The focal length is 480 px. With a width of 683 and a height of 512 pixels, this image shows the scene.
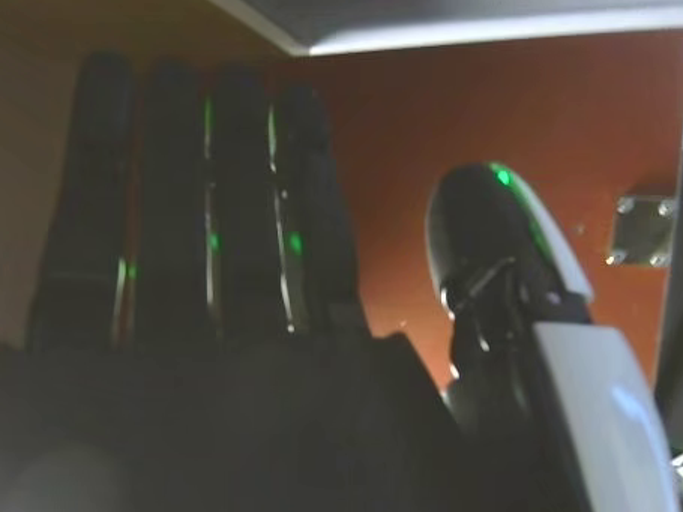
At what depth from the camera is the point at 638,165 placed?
0.282 m

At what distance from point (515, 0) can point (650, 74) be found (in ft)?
0.296

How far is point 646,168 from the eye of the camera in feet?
0.920

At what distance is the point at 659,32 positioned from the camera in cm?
27.5

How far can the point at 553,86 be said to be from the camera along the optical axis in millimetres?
294

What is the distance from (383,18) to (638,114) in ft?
0.575

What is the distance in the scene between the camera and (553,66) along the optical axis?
29.3 centimetres

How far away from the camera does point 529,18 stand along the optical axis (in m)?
0.311

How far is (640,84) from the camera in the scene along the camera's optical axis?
0.280 meters

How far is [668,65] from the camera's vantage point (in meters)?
0.275

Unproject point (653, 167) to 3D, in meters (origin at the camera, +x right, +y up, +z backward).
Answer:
(0.184, 0.052, -0.279)

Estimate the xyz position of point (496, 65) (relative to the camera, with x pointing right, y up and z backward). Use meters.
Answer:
(0.096, 0.119, -0.302)

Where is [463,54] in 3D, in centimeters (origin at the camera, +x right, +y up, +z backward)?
(7.7, 12.7, -30.6)

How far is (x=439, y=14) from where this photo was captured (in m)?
0.318
